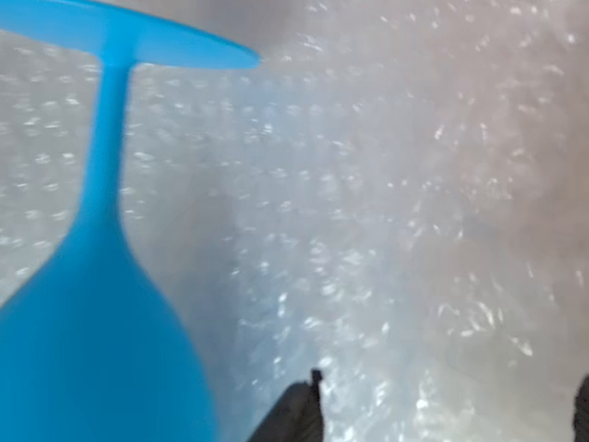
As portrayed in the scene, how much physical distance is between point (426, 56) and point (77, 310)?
0.404 feet

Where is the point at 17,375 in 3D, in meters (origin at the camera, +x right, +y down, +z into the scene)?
(-0.063, 0.033, 0.153)

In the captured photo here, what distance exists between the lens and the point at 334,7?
0.595ft

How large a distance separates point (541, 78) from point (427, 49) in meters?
0.041

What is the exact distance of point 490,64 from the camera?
0.509 ft

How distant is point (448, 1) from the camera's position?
160 millimetres

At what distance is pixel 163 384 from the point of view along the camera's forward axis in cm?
16.1

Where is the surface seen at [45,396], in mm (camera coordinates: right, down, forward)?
(-55, 37, 150)

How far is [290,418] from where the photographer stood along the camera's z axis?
0.091 meters

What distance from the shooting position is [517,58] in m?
0.151

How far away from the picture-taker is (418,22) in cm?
16.6

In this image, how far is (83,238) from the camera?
6.64 inches

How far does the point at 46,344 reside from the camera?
6.10 inches

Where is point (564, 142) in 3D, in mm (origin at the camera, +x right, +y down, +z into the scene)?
(88, -23, 148)
